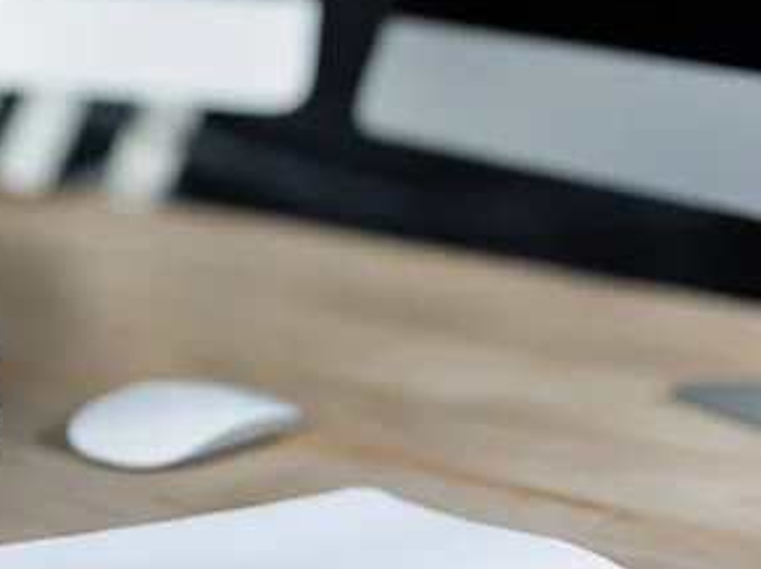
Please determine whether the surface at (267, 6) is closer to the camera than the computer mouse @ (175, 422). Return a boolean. false
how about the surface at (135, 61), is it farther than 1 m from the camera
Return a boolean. true
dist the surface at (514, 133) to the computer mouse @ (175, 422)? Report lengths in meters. About 0.32 m apart.
